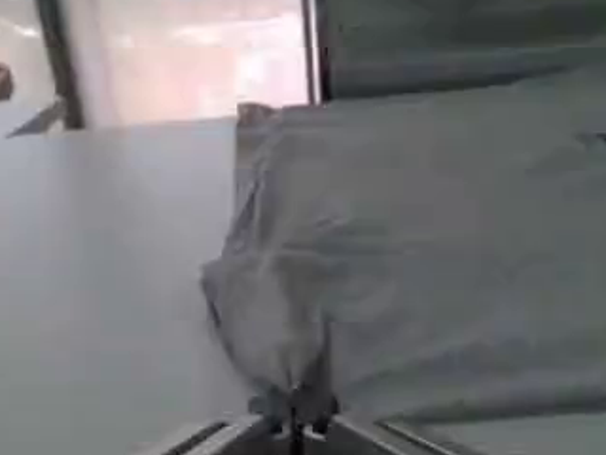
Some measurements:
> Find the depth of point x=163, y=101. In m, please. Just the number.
1.80
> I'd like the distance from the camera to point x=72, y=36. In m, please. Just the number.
1.72
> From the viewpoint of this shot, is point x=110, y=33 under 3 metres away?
Yes.
